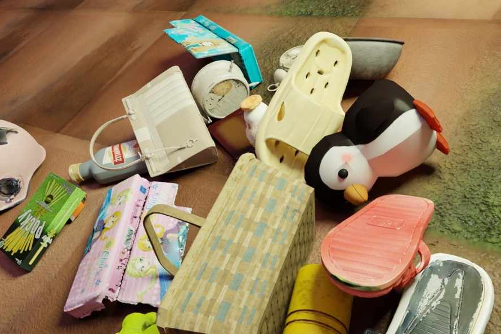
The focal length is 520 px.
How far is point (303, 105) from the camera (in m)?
0.74
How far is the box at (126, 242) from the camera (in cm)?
77.0
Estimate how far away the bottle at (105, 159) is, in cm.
93.4
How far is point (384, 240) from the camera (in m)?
0.57
